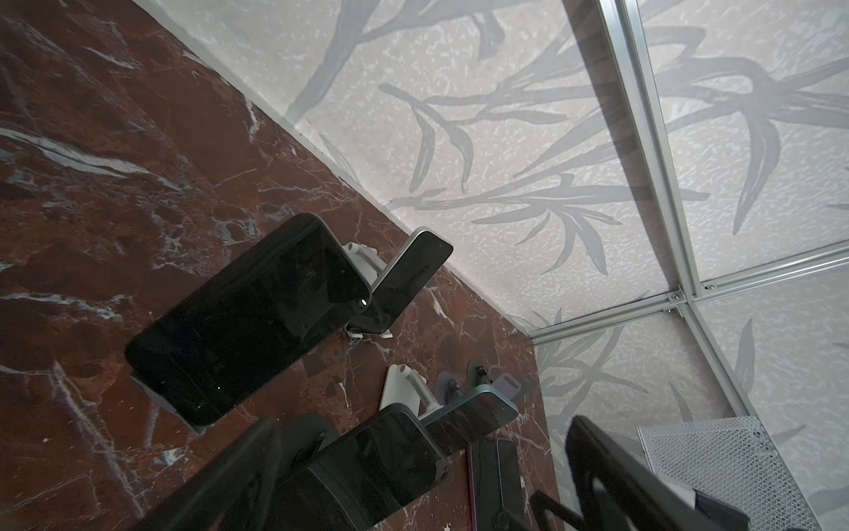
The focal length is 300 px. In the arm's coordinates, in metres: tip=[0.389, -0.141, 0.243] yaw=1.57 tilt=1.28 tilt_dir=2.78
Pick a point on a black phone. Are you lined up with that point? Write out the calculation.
Black phone: at (384, 463)
Spot straight below the gripper: (171, 477)
Gap right in the picture ≈ 0.095 m
Gap up in the picture ≈ 0.007 m
Picture right, in the arm's axes = (cos(yaw), sin(yaw)) = (cos(1.57), sin(1.57)) = (0.001, 1.000)
Picture up, in the arm's axes = (-sin(yaw), cos(yaw)) = (-1.000, 0.001)
Move = gap right * picture right + gap up * picture up = 0.095 * (0.001, 1.000) + 0.007 * (-1.000, 0.001) = (-0.007, 0.095) m
New position = tip + move = (0.389, -0.141) + (-0.007, 0.095) = (0.382, -0.046) m
Length of the move = sqrt((-0.007)^2 + 0.095^2) = 0.095 m
Lined up (within 0.02 m)? 0.095 >= 0.02, so no
